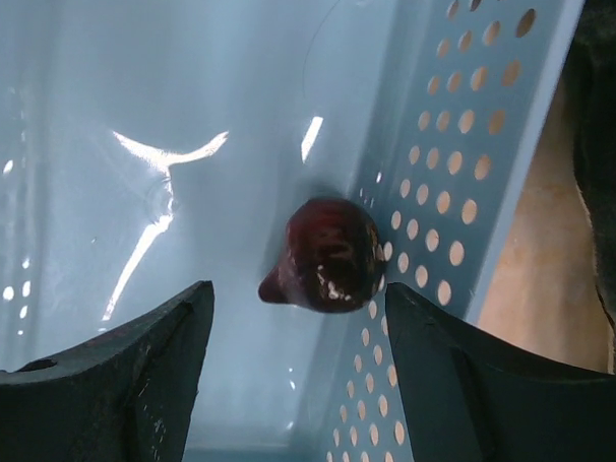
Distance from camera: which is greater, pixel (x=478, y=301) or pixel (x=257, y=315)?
Pixel (x=257, y=315).
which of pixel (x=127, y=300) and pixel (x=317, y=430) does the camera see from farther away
Pixel (x=317, y=430).
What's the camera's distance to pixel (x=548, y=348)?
0.245 meters.
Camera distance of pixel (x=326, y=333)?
0.212 meters.
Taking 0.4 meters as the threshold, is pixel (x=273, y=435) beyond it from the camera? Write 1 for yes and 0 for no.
0
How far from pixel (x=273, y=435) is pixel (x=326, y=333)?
0.068 meters.
